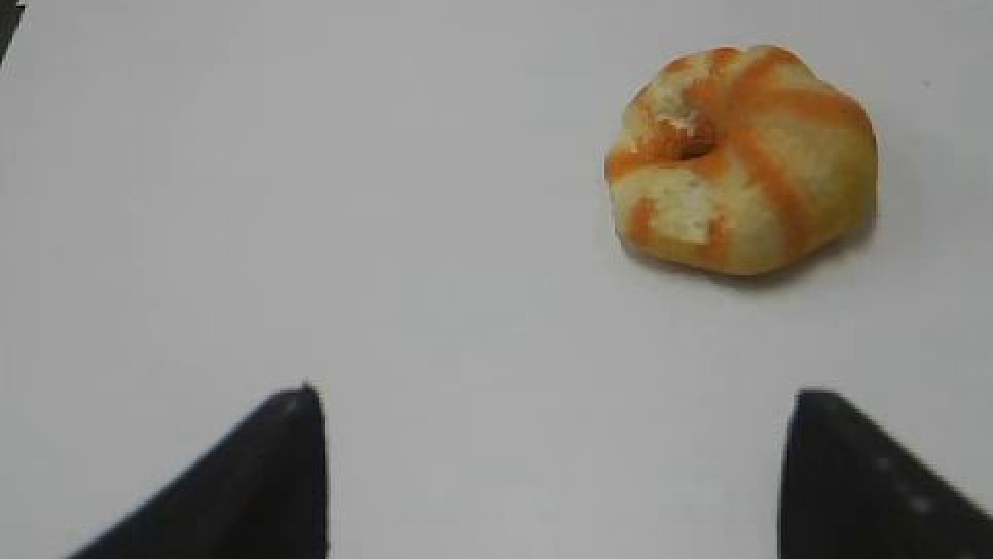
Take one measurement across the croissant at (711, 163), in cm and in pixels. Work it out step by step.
True size: about 9.2 cm
Opposite edges: (605, 169), (876, 156)
Size in pixels = sqrt((876 - 605)^2 + (169 - 156)^2) = 271 px
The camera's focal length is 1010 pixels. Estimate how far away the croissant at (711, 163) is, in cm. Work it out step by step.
Depth = focal length * true size / size in pixels = 1010 * 9.2 / 271 = 34.3 cm
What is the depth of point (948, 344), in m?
0.343
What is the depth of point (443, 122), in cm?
44.0
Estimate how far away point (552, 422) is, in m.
0.344
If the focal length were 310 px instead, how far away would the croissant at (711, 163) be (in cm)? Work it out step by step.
Depth = focal length * true size / size in pixels = 310 * 9.2 / 271 = 10.5 cm
